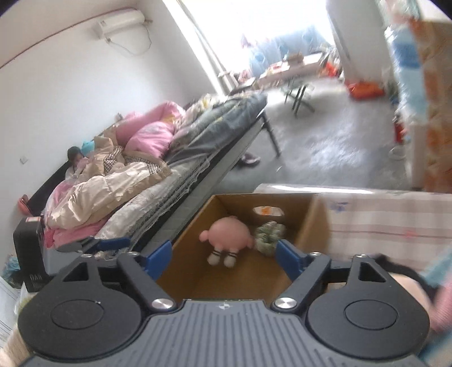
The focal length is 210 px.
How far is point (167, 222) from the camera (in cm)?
89.7
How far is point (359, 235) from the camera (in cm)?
35.3
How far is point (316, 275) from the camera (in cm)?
7.1
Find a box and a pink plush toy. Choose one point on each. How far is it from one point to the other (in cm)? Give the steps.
Box: at (256, 277), depth: about 41.8 cm
Pink plush toy: at (228, 233), depth: about 47.4 cm
Difference in the image plane: about 10.3 cm
Depth difference = 47.4 - 41.8 = 5.6 cm
Straight-line distance = sqrt(difference in the image plane^2 + depth difference^2) = sqrt(10.3^2 + 5.6^2) = 11.7 cm
